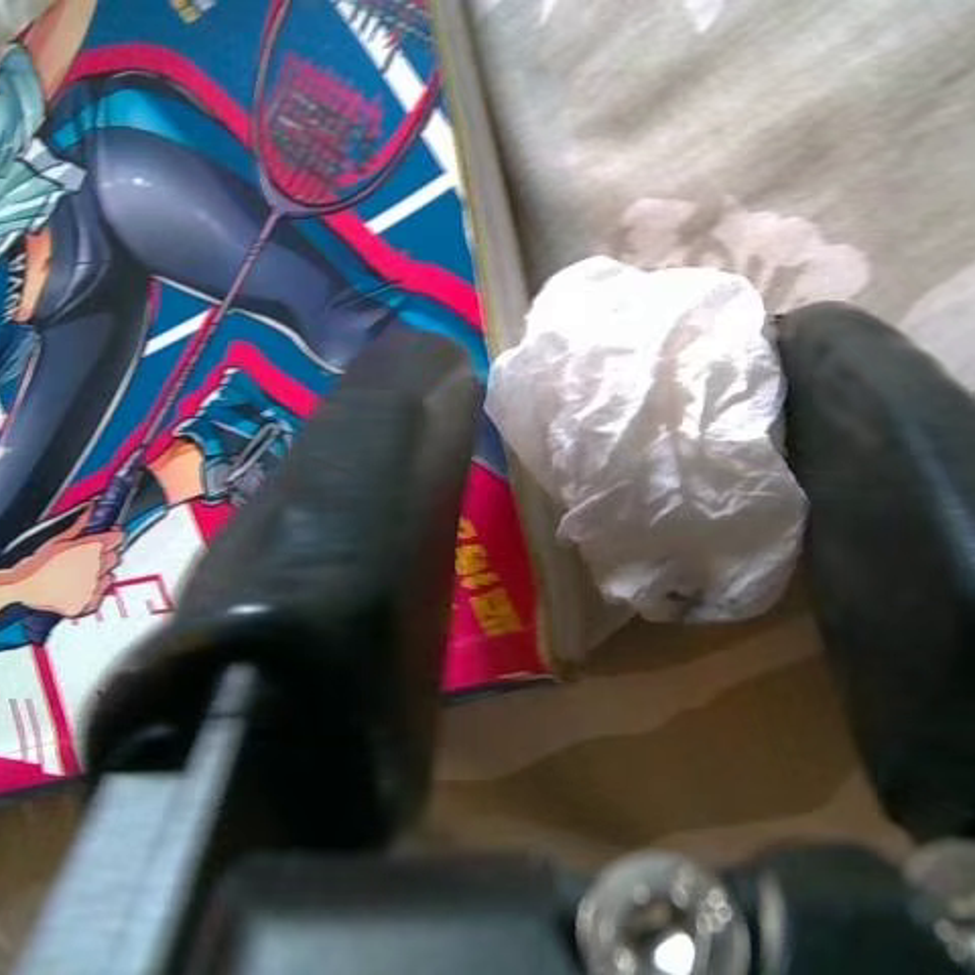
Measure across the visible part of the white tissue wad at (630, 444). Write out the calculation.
True span ~ 3.3 cm
Edge pixels: (523, 464), (781, 418)
Span in pixels = sqrt((781 - 523)**2 + (464 - 418)**2) = 262 px
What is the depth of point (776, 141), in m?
0.112
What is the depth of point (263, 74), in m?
0.135
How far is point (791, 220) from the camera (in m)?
0.108
